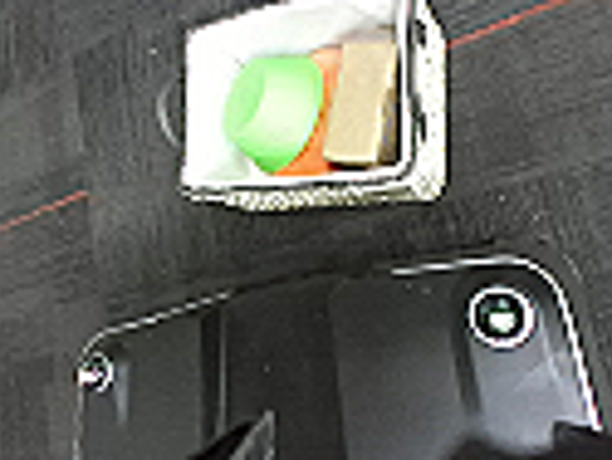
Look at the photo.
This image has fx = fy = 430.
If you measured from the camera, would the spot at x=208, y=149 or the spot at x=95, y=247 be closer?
That would be the spot at x=208, y=149.
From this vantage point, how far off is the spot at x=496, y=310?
Close to 37 centimeters.
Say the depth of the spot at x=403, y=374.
Depth: 41 centimeters.
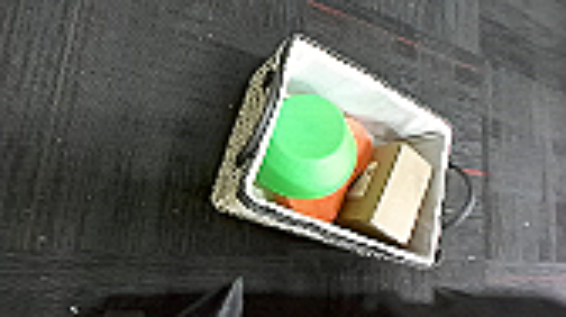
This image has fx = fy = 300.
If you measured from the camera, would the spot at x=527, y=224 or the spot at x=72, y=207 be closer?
That would be the spot at x=72, y=207.
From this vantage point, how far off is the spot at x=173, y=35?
Close to 56 centimeters.
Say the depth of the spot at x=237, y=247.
Depth: 57 centimeters.
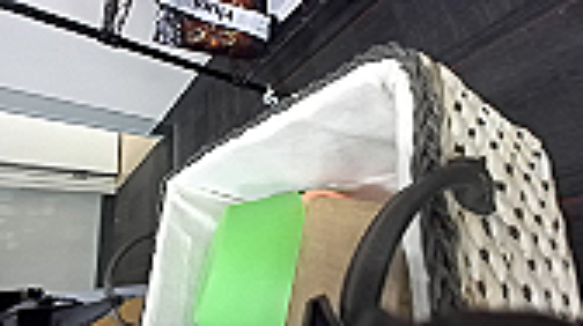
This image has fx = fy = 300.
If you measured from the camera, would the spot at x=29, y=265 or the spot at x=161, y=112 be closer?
That would be the spot at x=161, y=112.
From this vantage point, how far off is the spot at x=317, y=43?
Close to 100 centimeters.
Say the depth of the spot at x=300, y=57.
Depth: 107 centimeters.
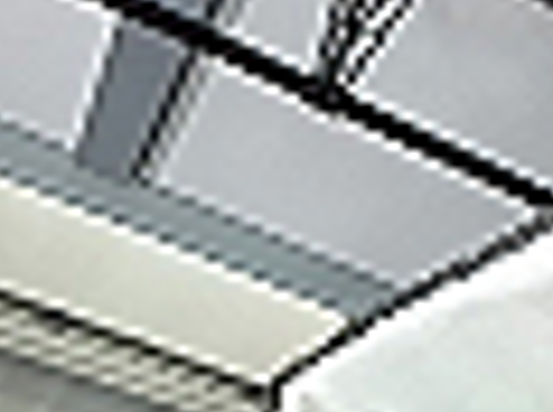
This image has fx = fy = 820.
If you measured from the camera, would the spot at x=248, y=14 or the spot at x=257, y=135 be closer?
That would be the spot at x=248, y=14.
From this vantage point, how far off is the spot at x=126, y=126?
Close to 164 centimeters.
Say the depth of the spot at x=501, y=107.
Depth: 138 centimeters.
